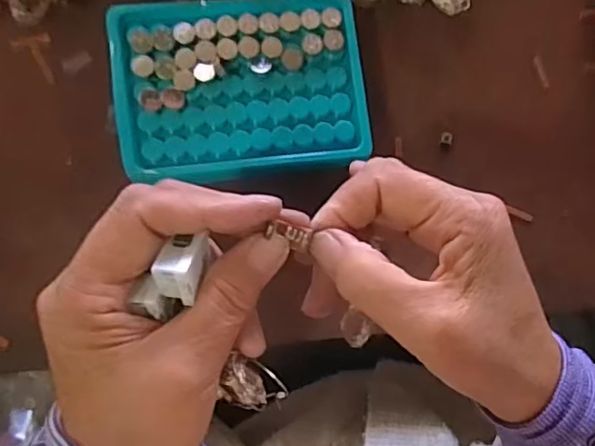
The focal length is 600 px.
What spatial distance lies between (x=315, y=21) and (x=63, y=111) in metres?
0.159

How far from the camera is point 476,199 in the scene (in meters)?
0.232

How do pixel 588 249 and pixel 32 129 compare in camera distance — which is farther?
pixel 32 129

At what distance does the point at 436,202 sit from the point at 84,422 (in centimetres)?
15.7

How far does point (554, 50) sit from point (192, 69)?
223 millimetres

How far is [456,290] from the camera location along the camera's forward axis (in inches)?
8.85

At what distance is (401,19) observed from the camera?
1.283 ft

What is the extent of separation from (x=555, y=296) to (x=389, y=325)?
0.180 meters

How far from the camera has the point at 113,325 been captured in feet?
0.753

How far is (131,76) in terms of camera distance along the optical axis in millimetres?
364

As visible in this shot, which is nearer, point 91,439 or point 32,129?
point 91,439

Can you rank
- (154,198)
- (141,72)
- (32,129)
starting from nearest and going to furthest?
(154,198) → (141,72) → (32,129)

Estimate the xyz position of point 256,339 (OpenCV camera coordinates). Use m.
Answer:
(-0.016, 0.050, 0.255)

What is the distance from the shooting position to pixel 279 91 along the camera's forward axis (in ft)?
1.173

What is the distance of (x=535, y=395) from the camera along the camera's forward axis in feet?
0.741

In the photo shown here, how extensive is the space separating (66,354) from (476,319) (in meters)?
0.151

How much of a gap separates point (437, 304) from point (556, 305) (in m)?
0.170

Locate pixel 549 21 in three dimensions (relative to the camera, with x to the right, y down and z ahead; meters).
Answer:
(0.165, -0.131, 0.383)

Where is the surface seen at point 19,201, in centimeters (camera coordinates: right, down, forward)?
(-15.5, -0.9, 39.2)

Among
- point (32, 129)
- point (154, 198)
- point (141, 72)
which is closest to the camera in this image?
point (154, 198)

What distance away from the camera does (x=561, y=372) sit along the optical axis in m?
0.233

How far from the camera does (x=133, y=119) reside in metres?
0.360
